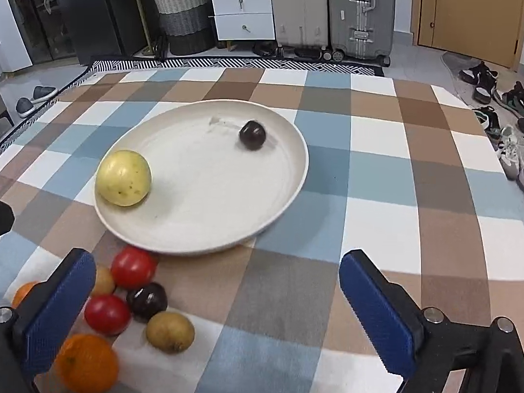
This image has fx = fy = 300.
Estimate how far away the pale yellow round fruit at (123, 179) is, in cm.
26.4
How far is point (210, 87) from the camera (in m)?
0.424
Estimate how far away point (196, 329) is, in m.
0.178
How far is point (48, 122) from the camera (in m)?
0.450
